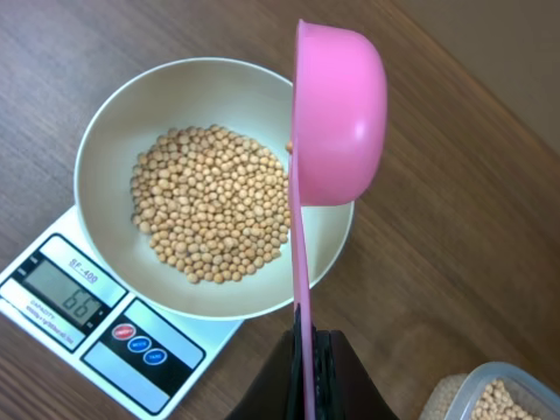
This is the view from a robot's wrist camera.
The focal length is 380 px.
Of the display located at (56, 286) and the pink scoop located at (338, 116), the lower depth value goes to the pink scoop.
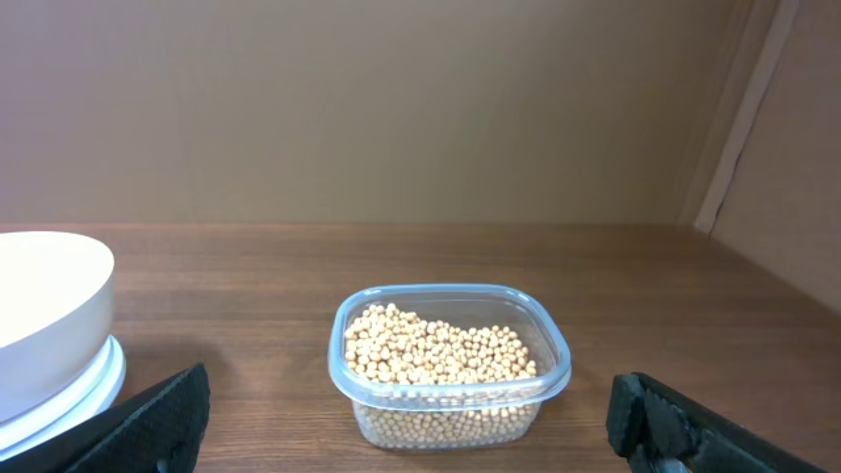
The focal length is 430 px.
Of the bowl located at (57, 264) and the container located at (415, 415), the lower depth value goes to the container.
